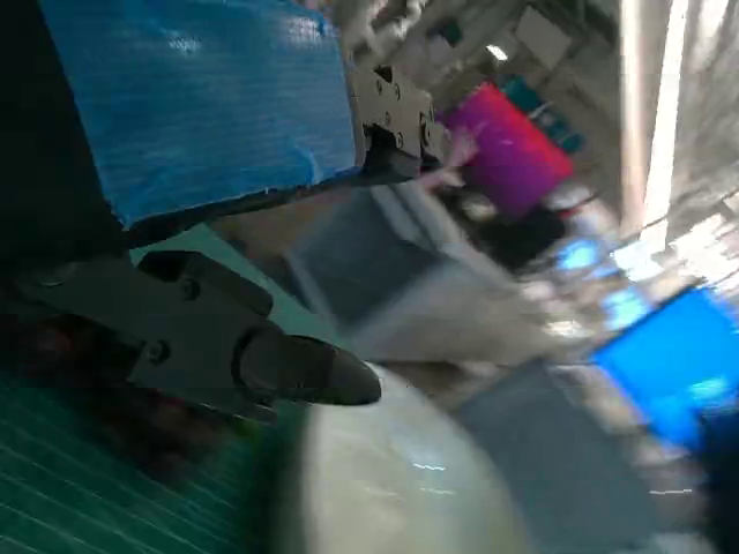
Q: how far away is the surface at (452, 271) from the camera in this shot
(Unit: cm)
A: 183.9
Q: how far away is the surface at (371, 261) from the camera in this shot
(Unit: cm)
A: 208.0
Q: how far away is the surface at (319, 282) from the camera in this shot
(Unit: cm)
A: 222.2
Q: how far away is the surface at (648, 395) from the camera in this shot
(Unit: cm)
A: 123.3
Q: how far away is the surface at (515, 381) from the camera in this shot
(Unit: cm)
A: 112.9
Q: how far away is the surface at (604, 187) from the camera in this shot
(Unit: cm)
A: 447.5
